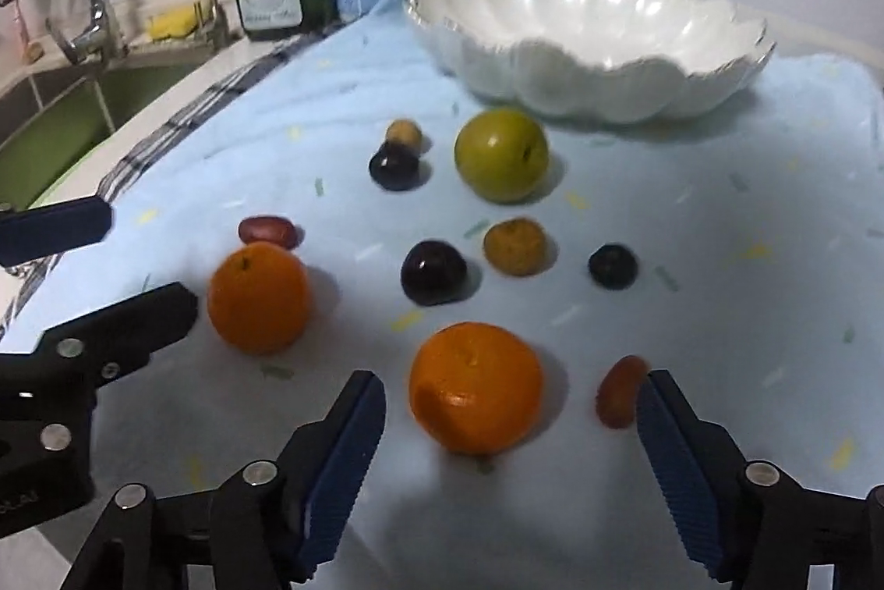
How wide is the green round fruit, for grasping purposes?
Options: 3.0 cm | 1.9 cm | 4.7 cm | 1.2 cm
4.7 cm
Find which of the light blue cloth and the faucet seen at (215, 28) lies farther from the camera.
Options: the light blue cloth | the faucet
the faucet
